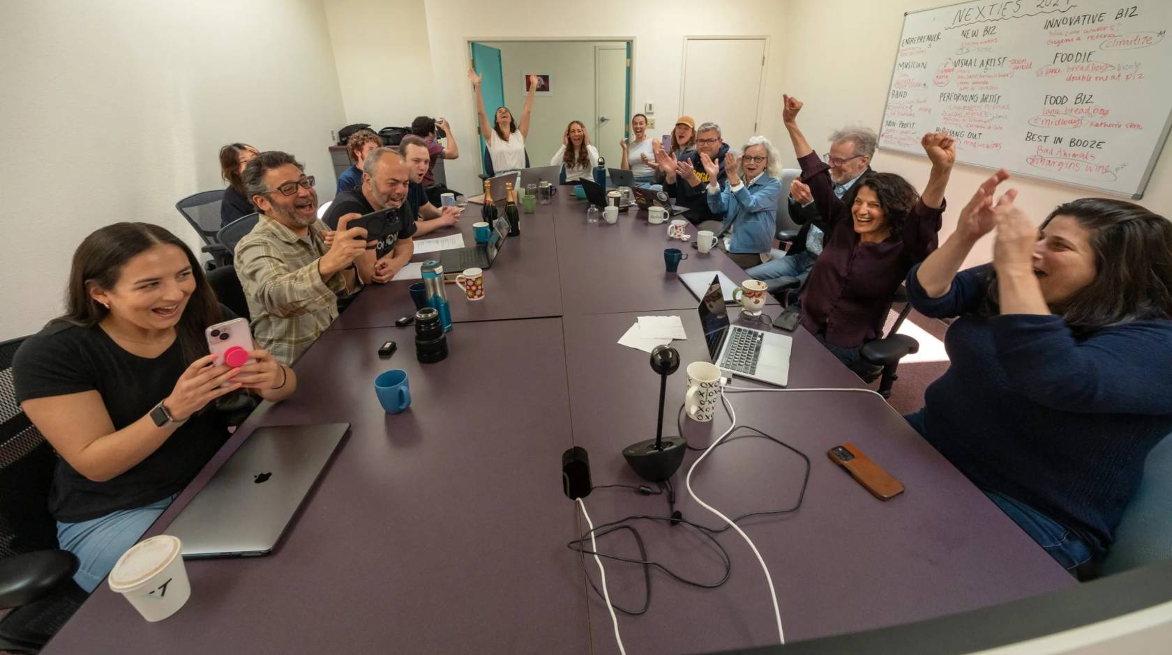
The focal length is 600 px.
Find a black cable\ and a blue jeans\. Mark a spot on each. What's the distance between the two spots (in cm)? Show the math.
Black cable\: at (681, 520), depth ≈ 103.3 cm
Blue jeans\: at (1032, 520), depth ≈ 117.7 cm
Offset across the image ≈ 71.8 cm
Depth offset = 117.7 - 103.3 = 14.4 cm
Distance = sqrt(offset across the image^2 + depth offset^2) = sqrt(71.8^2 + 14.4^2) = 73.2 cm
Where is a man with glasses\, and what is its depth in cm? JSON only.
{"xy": [291, 258], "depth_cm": 180.8}
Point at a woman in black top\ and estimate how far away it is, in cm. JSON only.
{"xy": [129, 387], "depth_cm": 122.0}
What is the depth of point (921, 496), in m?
1.083
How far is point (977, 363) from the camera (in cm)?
127.0
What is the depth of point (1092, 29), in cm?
236.9
